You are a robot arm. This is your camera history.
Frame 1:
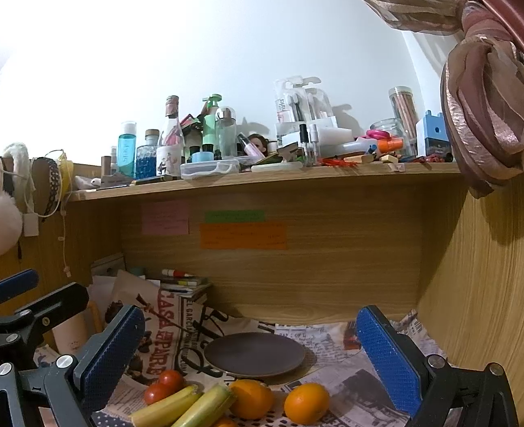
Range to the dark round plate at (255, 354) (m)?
0.444

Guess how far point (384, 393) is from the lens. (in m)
0.284

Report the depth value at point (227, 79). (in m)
0.580

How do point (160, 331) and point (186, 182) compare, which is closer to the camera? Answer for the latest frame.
point (186, 182)

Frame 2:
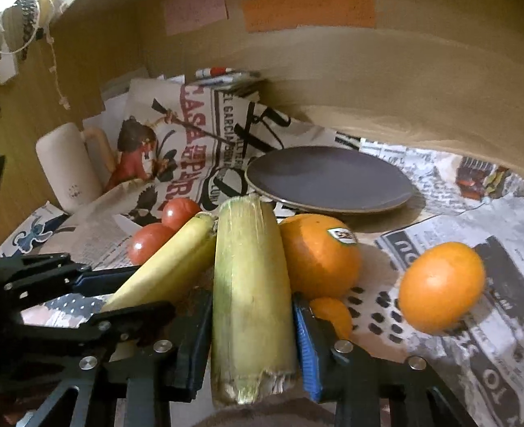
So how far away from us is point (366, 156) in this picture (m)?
0.334

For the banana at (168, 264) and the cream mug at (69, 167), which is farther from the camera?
cream mug

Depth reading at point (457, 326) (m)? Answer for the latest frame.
0.127

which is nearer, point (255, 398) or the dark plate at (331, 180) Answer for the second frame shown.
point (255, 398)

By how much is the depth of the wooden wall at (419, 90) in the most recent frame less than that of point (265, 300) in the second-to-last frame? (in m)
0.286

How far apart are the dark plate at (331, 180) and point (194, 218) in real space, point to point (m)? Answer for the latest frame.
0.188

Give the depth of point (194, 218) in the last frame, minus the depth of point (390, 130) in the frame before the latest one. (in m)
-0.224

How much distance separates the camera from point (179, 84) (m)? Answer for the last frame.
0.316

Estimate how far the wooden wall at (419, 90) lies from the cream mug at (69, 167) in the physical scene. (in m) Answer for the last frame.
0.529

